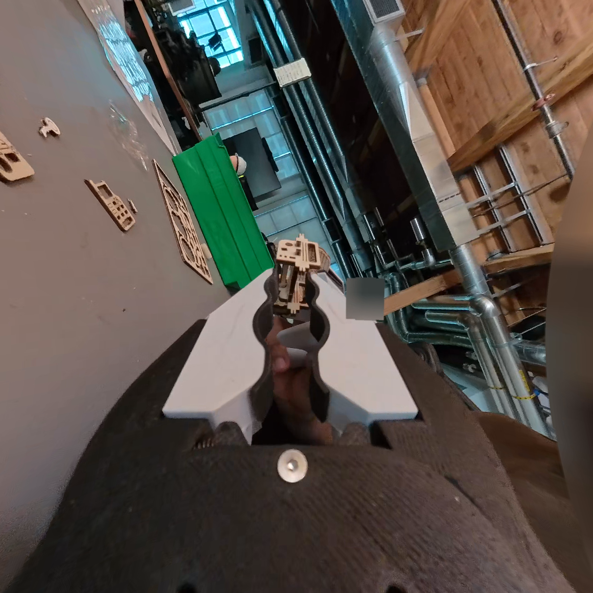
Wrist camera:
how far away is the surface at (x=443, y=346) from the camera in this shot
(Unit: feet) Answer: 12.3 feet
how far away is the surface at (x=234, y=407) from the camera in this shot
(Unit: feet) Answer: 0.2 feet
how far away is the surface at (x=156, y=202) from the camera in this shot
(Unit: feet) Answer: 1.0 feet
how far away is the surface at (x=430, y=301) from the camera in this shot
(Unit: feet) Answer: 10.0 feet
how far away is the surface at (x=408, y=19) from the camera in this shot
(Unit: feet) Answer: 9.5 feet
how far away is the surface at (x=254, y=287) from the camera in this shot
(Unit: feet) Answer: 0.4 feet
